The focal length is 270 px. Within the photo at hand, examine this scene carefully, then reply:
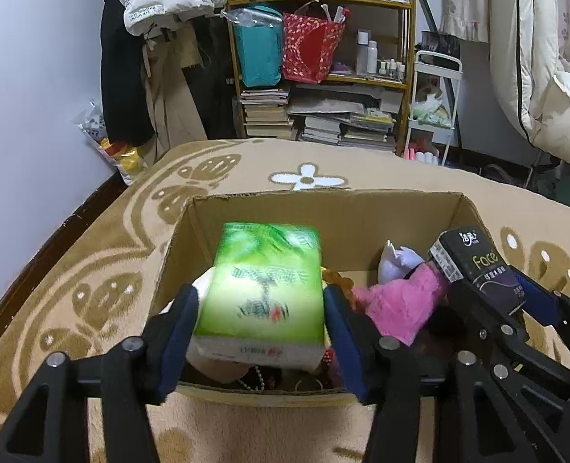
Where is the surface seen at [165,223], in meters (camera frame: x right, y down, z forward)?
(-0.173, -0.011, 0.373)

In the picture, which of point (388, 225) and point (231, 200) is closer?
point (231, 200)

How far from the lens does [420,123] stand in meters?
0.92

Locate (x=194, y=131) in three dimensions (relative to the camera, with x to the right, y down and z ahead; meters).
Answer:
(-0.370, -0.415, 1.047)

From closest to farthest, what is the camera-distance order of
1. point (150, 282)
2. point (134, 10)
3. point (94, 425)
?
point (94, 425)
point (150, 282)
point (134, 10)

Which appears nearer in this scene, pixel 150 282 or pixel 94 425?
pixel 94 425

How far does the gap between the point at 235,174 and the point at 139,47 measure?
2.477 feet

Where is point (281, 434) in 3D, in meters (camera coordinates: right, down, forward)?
(0.002, 0.170, 0.184)

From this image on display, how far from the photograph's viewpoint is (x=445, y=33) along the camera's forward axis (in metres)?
0.79

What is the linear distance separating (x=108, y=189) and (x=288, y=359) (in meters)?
1.34

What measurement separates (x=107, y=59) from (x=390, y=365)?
3.725ft

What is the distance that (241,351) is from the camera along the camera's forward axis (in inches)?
3.82

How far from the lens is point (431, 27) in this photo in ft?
2.77

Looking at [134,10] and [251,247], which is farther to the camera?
[134,10]

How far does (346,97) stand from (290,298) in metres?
1.13

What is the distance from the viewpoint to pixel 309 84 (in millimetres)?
991

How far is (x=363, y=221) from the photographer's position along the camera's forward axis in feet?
0.77

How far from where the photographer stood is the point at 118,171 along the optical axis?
1147 mm

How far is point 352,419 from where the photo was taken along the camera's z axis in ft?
0.63

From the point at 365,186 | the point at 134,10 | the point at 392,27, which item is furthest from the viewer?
the point at 392,27

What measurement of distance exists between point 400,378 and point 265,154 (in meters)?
0.47

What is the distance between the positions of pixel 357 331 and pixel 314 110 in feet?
3.54

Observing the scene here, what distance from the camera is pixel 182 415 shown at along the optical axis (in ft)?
0.62
